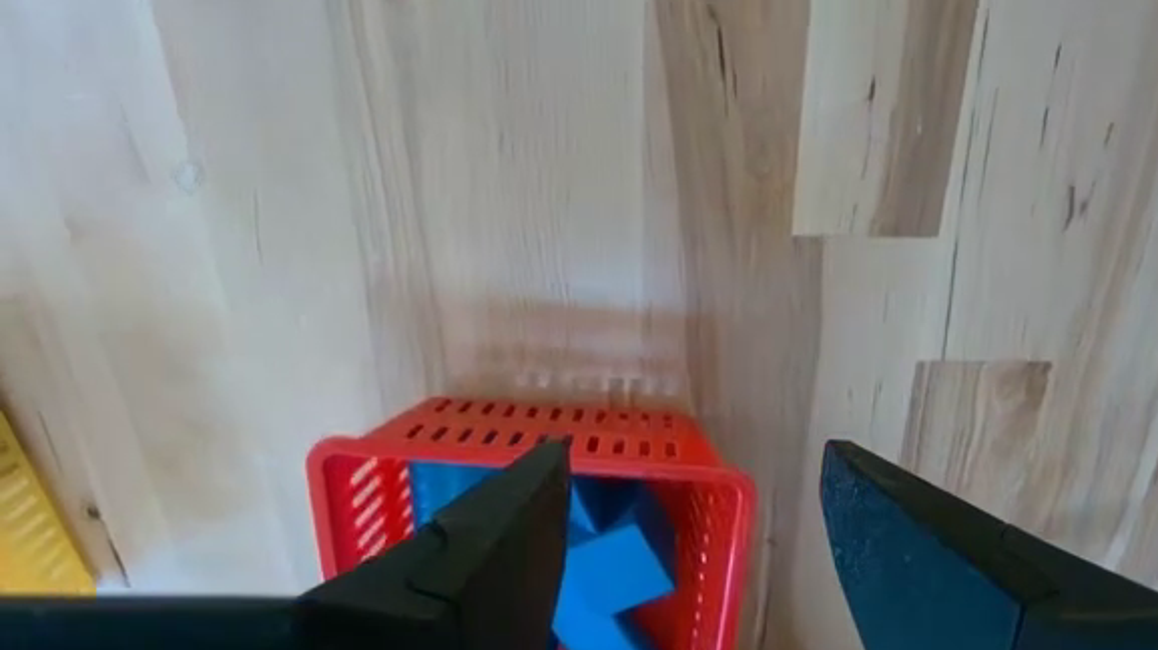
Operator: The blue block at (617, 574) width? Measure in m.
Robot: 0.037 metres
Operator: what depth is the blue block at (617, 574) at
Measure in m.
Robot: 0.209 metres
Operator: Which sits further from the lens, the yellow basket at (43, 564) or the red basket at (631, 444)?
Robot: the yellow basket
